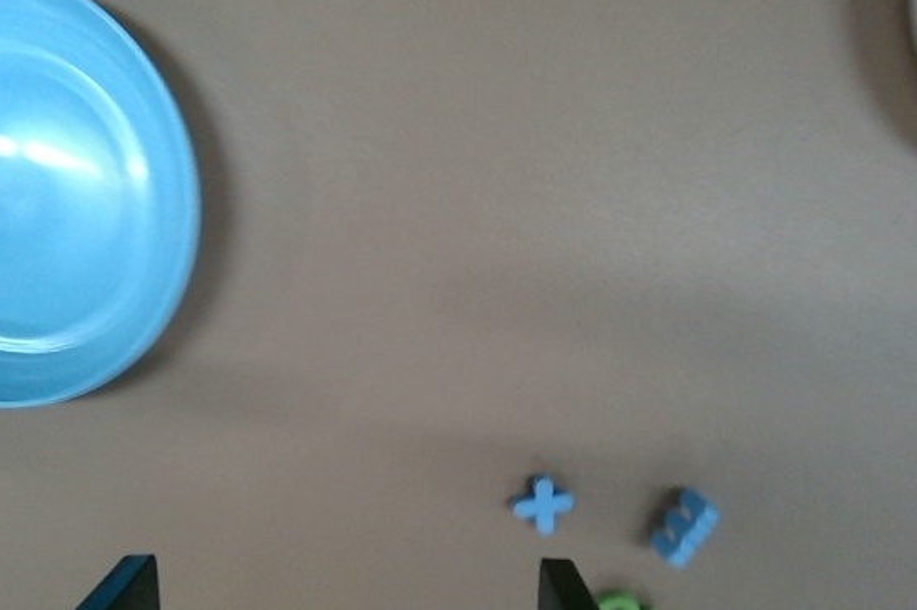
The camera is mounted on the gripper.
[request] Compared with the right side of the image, does the left side show less or more of the blue plate near [25, 180]?
A: less
B: more
[reply] B: more
[request] Scanning the camera image from right to left, does the blue cross-shaped letter near [544, 502] show up later than the gripper?
A: yes
B: no
[reply] B: no
[request] If you push the blue plate near [25, 180] toward the centre of the photo, on which side of it are you, right or left?
A: right
B: left
[reply] B: left
